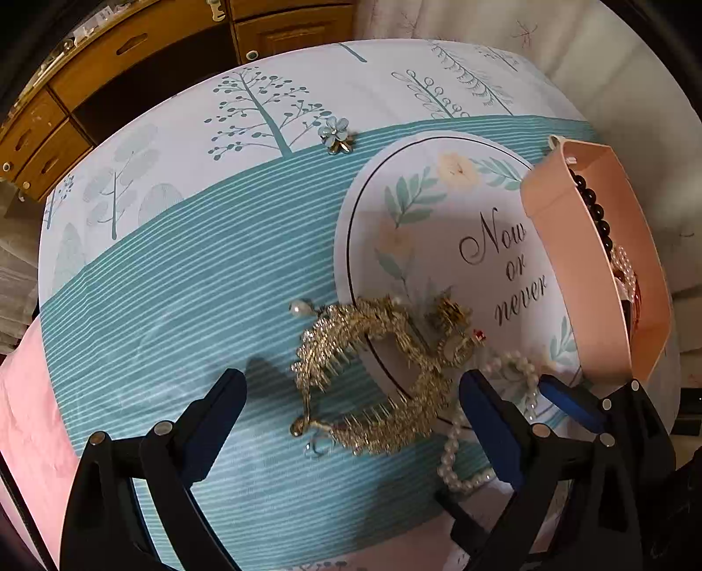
the spot at pixel (155,305) compared to the spot at pixel (435,151), nearer	the spot at pixel (155,305)
range the spot at pixel (409,251) to the spot at pixel (329,393)	8 centimeters
the spot at pixel (185,439) depth	6 centimeters
distance camera to the spot at pixel (329,393)	12 centimeters
how much farther the spot at pixel (535,138) is than the spot at pixel (305,380)	5 centimeters
estimated depth of the spot at pixel (409,251)	14 centimeters
